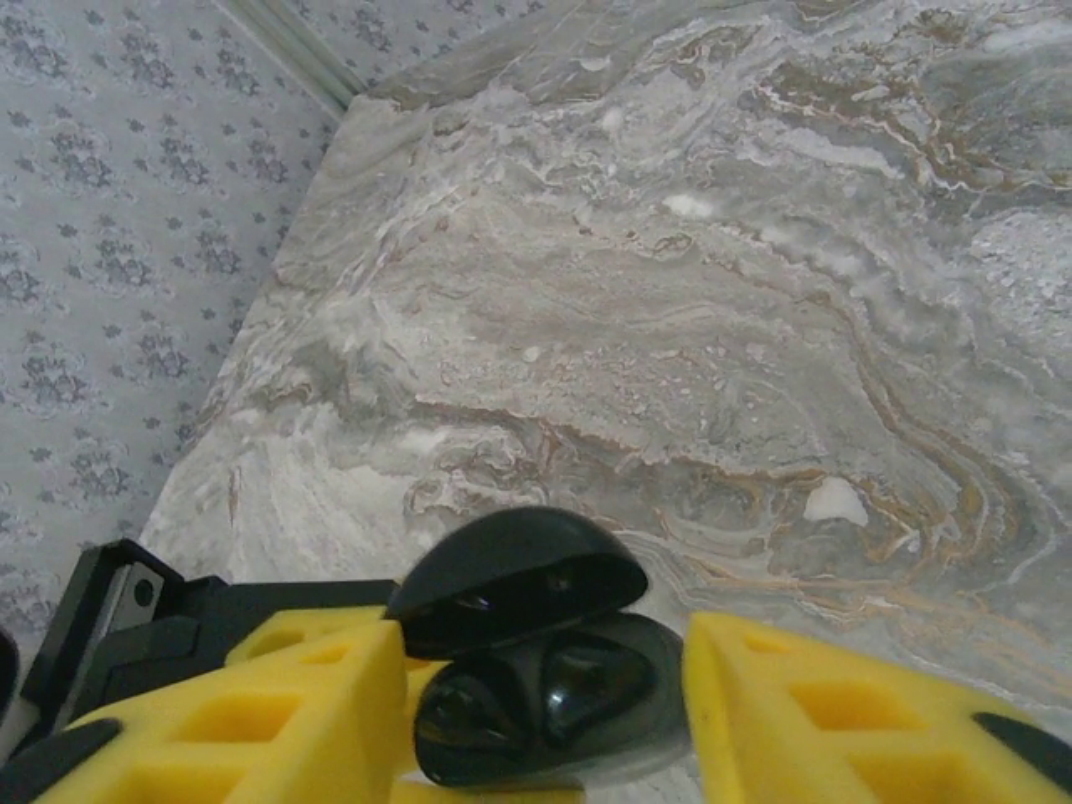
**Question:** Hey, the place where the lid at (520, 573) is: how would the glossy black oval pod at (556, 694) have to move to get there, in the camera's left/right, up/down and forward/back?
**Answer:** left 0.5 cm, then up 1.7 cm, then back 0.0 cm

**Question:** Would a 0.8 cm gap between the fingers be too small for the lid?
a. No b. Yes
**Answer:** b

